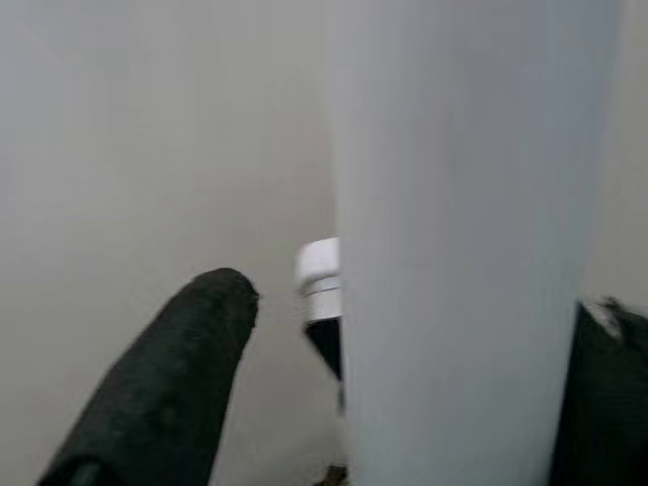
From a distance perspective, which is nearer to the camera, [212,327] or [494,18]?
[494,18]

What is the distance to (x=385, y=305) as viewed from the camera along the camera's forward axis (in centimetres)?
6.3

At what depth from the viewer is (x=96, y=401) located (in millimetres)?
60

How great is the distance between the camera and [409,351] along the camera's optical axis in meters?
0.062

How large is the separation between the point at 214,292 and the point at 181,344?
0.016m

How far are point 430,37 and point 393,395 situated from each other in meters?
0.052

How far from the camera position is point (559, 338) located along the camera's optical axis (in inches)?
2.50

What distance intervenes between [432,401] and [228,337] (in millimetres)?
39

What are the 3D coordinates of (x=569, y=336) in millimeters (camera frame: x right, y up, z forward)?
(38, -15, 65)

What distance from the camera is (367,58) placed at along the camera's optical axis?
0.185ft

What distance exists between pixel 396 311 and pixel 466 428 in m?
0.021

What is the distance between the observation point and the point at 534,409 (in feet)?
0.208

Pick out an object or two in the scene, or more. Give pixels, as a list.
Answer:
- pale leg (466,244)

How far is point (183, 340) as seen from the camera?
68mm

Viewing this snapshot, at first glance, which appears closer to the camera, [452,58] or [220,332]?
[452,58]

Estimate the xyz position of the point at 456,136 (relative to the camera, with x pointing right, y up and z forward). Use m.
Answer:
(0.017, 0.014, 0.054)

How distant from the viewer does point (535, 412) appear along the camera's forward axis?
0.209ft
